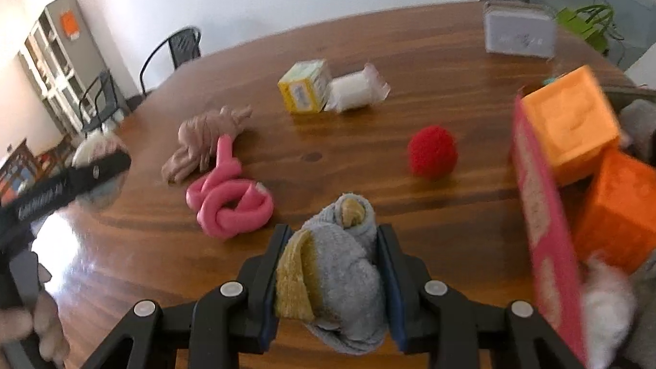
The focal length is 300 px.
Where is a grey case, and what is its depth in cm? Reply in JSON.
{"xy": [521, 33], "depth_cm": 32.1}
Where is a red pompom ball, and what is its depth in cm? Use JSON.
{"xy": [433, 150], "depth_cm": 20.7}
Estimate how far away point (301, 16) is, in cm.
182.7
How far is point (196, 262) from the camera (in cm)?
22.0
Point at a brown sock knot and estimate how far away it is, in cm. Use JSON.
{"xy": [208, 137], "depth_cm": 30.6}
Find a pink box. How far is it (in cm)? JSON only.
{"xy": [548, 228], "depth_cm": 12.6}
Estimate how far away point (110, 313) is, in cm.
19.0
